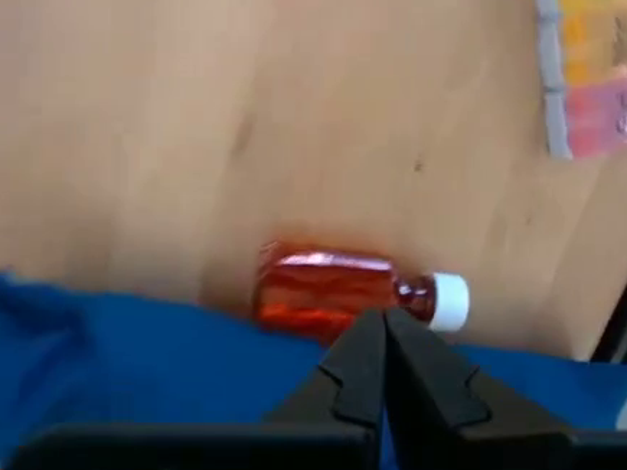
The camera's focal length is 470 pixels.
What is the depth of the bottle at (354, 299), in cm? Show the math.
Real size ≈ 10.4 cm
Endpoints: (257, 286), (465, 314)
Size in pixels = √((465 − 257)² + (314 − 286)²) = 210 px
Distance = focal length × real size ÷ size in pixels = 470 × 10.4 ÷ 210 = 23.3 cm
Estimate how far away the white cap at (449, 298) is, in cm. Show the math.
Real size ≈ 2.9 cm
Endpoints: (449, 332), (450, 274)
Size in pixels = √((450 − 449)² + (332 − 274)²) = 58 px
Distance = focal length × real size ÷ size in pixels = 470 × 2.9 ÷ 58 = 23.5 cm
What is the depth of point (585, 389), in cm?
23.4
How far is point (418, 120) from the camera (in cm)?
23.0
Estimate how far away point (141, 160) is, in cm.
22.1
